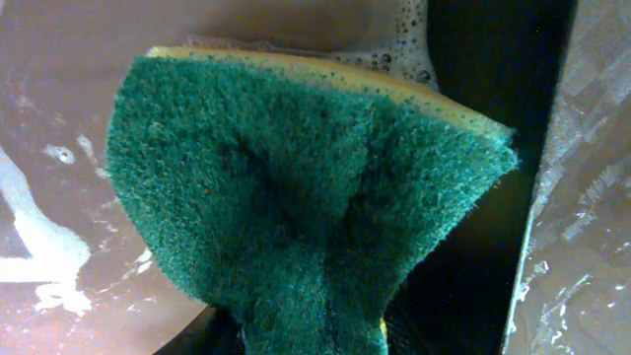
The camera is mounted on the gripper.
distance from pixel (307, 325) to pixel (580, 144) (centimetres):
10.1
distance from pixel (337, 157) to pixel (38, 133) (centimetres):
7.9
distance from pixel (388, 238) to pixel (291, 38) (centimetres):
5.3
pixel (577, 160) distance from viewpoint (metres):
0.103
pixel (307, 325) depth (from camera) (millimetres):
71
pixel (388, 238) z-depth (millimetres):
65
